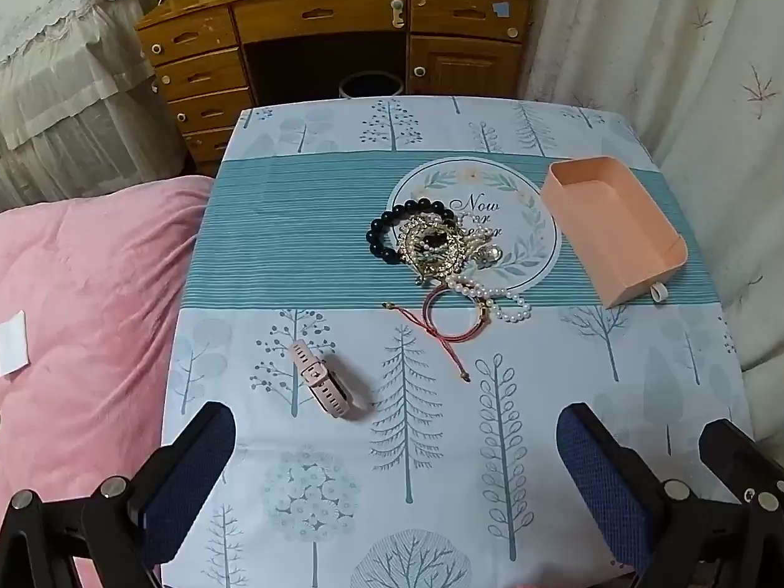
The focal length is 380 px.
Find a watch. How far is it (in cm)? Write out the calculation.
Pixel: (319, 380)
Edges: (293, 343), (344, 415)
Size in the image = sqrt((344 - 293)^2 + (415 - 343)^2) = 88 px
Real size ≈ 7.2 cm
Distance = focal length * real size / size in the image = 380 * 7.2 / 88 = 31.1 cm
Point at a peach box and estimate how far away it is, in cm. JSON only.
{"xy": [623, 239], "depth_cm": 41.0}
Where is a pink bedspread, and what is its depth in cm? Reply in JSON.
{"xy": [94, 273], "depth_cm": 54.8}
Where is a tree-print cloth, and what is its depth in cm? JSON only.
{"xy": [437, 501], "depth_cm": 29.1}
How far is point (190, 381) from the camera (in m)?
0.34
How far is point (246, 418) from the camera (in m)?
0.33
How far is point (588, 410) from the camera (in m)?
0.10
